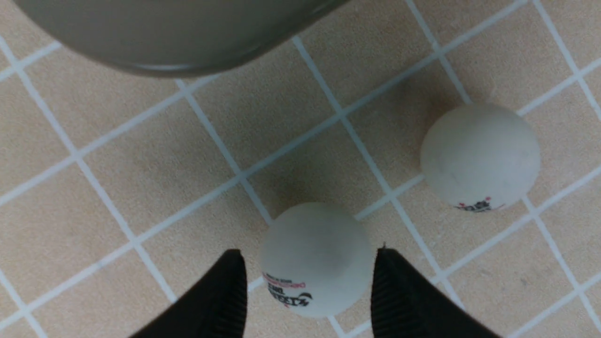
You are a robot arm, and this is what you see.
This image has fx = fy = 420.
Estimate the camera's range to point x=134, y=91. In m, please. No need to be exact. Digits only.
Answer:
0.16
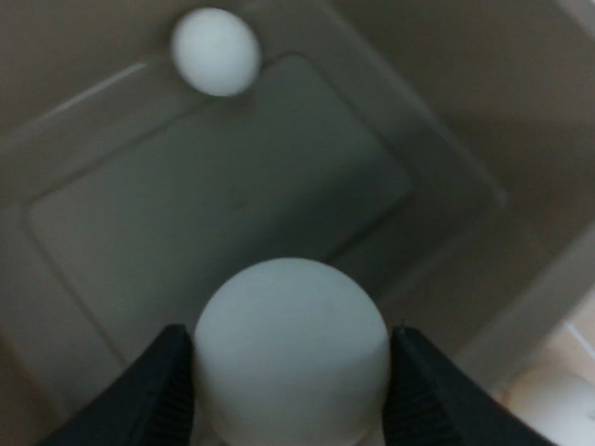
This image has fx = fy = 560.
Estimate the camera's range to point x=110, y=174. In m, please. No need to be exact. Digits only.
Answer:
0.26
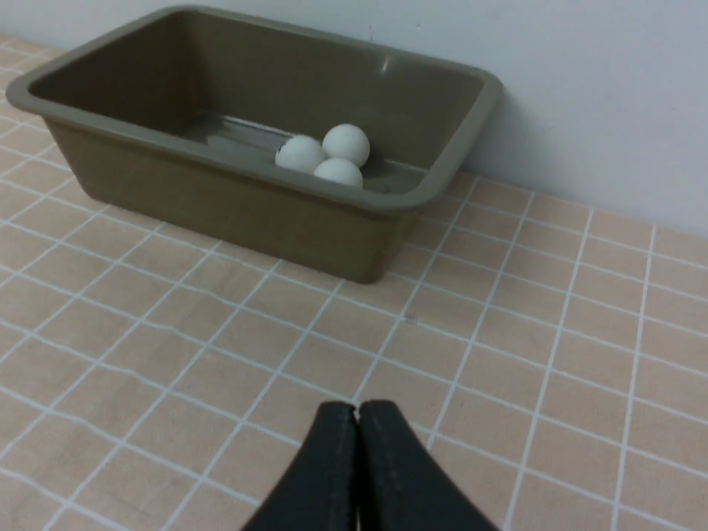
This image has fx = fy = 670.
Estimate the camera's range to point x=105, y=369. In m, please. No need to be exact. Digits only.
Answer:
0.38
